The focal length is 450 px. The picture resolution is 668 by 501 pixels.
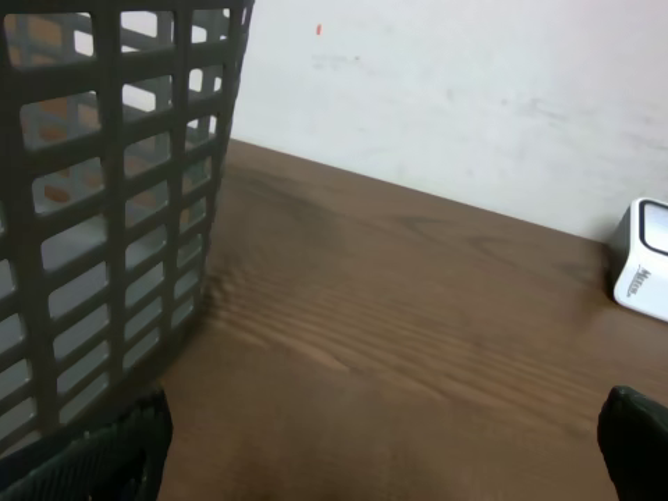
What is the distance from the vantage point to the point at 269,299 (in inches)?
14.88

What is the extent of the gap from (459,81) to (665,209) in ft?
0.929

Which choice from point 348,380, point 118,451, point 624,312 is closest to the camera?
point 118,451

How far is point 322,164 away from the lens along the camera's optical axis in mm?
635

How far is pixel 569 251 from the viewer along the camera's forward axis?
1.783ft

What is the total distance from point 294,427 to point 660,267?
0.392 metres

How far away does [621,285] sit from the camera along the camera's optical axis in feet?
1.461

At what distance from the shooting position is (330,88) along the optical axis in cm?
58.7

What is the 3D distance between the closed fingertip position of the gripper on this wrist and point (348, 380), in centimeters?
23.1

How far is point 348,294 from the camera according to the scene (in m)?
0.401

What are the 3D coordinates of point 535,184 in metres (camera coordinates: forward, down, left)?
(0.574, -0.088, -0.267)

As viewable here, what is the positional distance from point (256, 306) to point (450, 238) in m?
0.253

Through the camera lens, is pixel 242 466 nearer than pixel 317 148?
Yes

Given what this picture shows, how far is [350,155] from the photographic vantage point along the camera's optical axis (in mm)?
625

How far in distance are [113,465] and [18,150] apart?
9.6 cm

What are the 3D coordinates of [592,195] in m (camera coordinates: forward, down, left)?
(0.559, -0.072, -0.339)

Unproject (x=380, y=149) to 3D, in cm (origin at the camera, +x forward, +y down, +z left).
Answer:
(60.8, -13.6, -6.4)

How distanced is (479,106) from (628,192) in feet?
0.736

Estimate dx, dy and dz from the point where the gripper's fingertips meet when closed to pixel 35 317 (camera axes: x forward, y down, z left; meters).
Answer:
(0.070, -0.011, 0.111)

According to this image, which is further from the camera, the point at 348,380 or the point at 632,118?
the point at 632,118

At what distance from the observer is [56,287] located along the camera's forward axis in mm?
167

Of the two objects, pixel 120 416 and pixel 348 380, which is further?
pixel 348 380

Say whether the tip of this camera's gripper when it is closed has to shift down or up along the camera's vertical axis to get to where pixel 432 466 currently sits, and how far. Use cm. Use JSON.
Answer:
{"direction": "down", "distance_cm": 9.9}

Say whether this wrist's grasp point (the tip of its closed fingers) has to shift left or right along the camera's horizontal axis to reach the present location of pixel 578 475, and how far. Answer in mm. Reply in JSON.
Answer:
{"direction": "right", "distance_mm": 150}

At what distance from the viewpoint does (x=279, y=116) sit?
62.6 centimetres

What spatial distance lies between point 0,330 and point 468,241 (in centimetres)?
45.0

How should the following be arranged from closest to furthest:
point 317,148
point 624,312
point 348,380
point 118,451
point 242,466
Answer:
point 118,451 < point 242,466 < point 348,380 < point 624,312 < point 317,148
